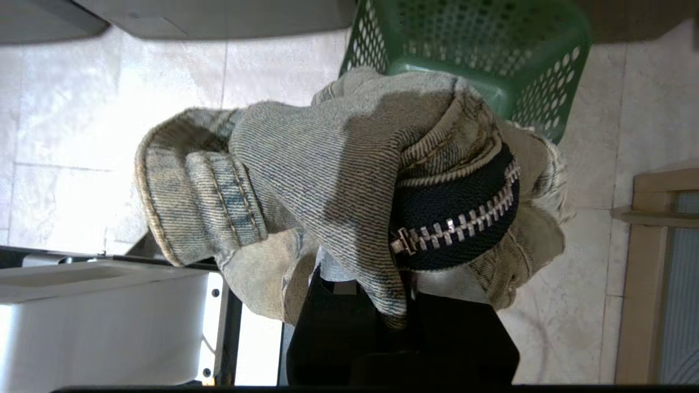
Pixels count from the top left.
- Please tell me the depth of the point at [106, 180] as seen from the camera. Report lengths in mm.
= 1048
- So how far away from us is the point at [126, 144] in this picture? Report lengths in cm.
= 103.5
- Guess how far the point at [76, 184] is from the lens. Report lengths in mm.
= 1067
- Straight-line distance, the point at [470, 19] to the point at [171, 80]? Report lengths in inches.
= 32.1
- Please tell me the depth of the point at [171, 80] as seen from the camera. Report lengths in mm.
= 1019
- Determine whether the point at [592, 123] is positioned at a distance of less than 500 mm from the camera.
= No
